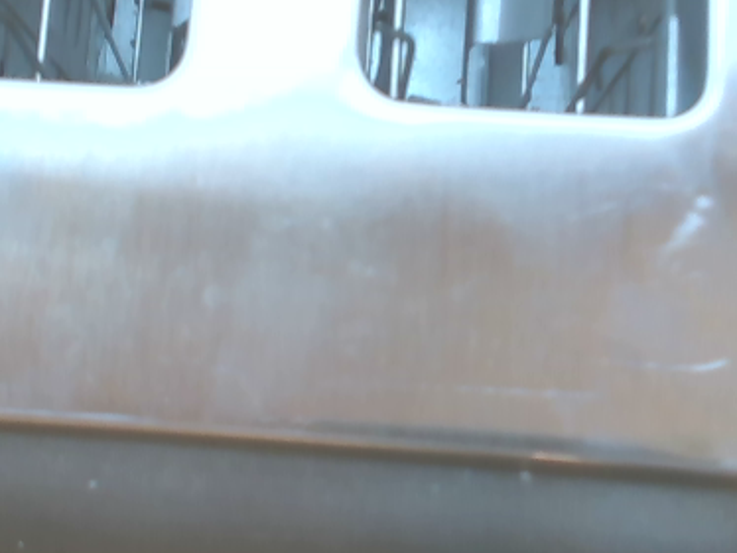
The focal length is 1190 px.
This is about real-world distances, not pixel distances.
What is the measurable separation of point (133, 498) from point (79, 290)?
2.2 centimetres

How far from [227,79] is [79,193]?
0.020 metres

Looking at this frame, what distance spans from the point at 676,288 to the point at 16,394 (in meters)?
0.069

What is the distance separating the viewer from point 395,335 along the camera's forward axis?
0.124 metres

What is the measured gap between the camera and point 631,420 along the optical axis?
124 mm

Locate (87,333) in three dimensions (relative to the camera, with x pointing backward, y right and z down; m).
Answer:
(-0.123, -0.029, 0.006)

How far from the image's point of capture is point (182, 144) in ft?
0.412

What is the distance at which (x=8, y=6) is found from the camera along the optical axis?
0.650 ft

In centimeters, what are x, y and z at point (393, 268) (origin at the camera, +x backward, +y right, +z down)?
(-12.5, 0.3, -0.1)

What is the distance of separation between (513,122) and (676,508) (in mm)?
43

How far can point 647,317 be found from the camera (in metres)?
0.125

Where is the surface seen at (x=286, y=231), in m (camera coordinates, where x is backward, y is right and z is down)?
(-0.125, -0.009, -0.005)

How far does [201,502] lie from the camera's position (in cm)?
12.4

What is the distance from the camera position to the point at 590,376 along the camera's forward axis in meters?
0.124

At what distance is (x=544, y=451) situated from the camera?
123mm

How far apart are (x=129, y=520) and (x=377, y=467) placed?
0.087ft

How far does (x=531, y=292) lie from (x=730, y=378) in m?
0.021

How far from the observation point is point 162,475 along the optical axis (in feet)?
0.407
